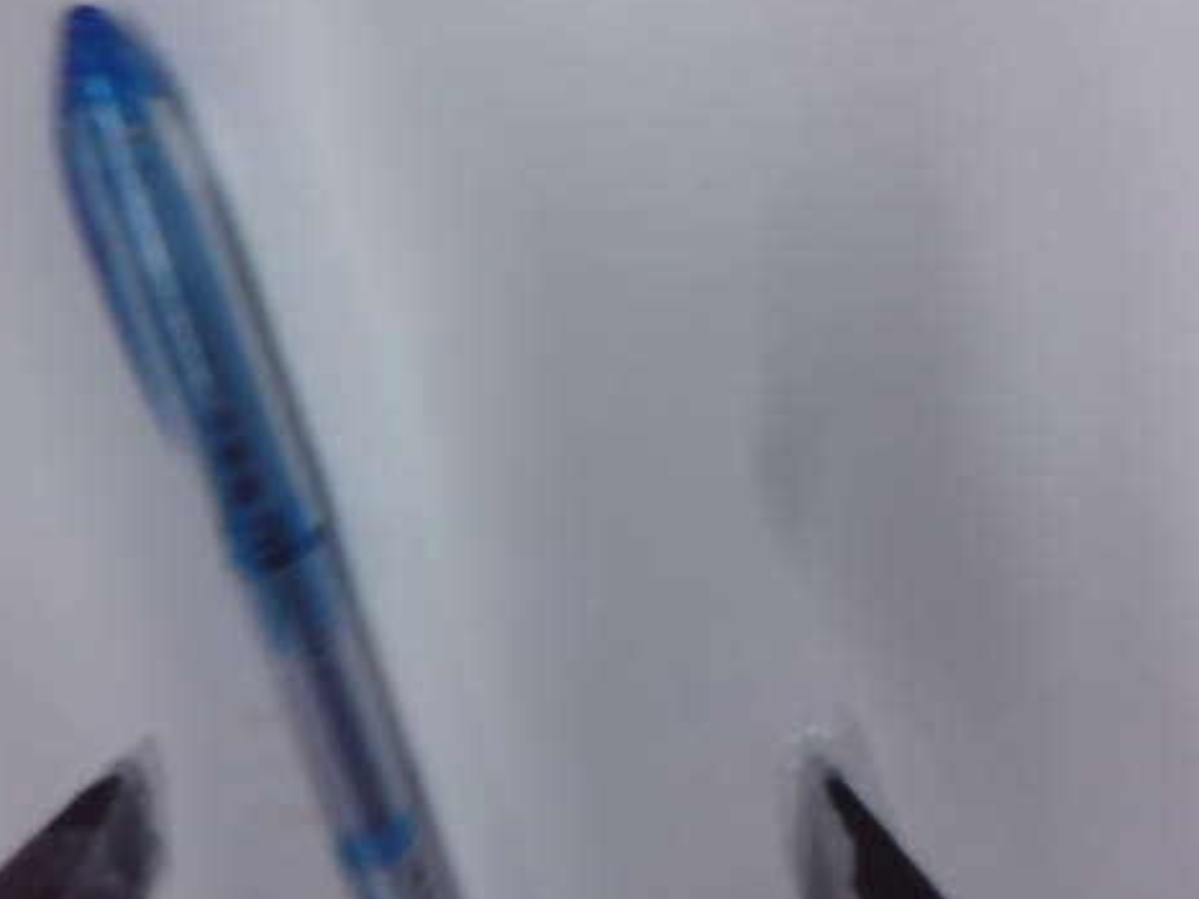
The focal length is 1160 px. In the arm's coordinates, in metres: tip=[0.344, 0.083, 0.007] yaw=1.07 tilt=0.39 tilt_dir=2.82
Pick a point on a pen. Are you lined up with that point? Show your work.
Pen: at (226, 462)
Spot straight below the gripper: (525, 555)
Error right in the picture ≈ -0.036 m
Error up in the picture ≈ 0.013 m
Picture right, in the arm's axes = (cos(yaw), sin(yaw)) = (cos(1.07), sin(1.07)) = (0.480, 0.877)
Picture up, in the arm's axes = (-sin(yaw), cos(yaw)) = (-0.877, 0.480)
Move = error right * picture right + error up * picture up = -0.036 * (0.480, 0.877) + 0.013 * (-0.877, 0.480) = (-0.029, -0.025) m
Target = tip + move = (0.344, 0.083) + (-0.029, -0.025) = (0.315, 0.058) m
Length of the move = sqrt((-0.029)^2 + (-0.025)^2) = 0.038 m
Lined up (within 0.02 m)? 0.038 >= 0.02, so no
